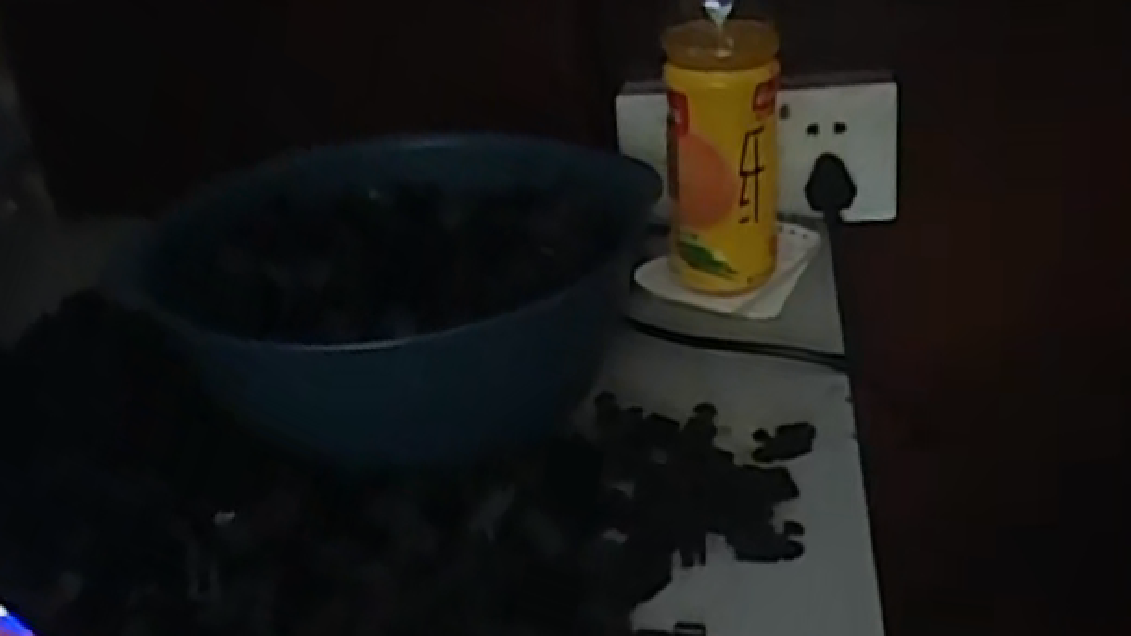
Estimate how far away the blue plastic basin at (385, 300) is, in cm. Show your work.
Endpoints: (109, 277), (631, 253)
Actual size ≈ 22.9 cm
Size in the image = √((631 - 109)² + (277 - 253)²) = 523 px
Focal length ≈ 1140 px
Depth = focal length × actual size / size in the image = 1140 × 22.9 / 523 = 49.9 cm
